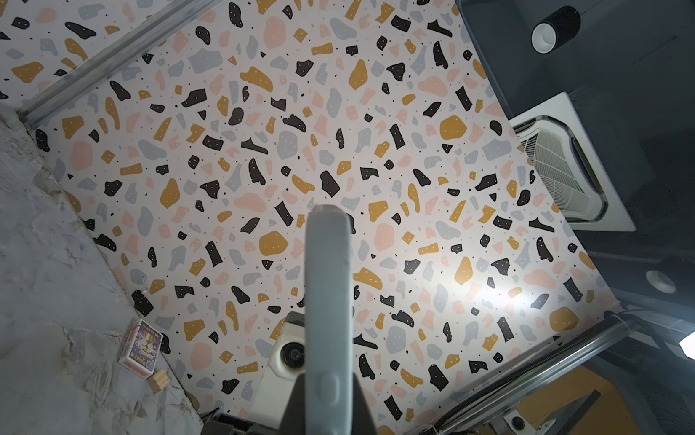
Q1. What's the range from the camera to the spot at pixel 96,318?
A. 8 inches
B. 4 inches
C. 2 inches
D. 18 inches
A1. D

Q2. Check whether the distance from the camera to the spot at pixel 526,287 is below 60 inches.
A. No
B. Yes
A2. B

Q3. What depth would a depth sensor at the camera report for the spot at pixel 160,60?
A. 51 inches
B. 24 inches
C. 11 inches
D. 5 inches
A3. B

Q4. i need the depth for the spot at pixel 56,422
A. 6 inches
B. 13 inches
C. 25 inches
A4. B

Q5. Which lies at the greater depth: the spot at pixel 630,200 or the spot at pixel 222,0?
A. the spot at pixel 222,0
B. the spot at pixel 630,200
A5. B

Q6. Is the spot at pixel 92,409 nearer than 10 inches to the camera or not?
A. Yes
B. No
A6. B

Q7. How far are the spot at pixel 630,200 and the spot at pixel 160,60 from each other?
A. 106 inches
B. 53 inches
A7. A

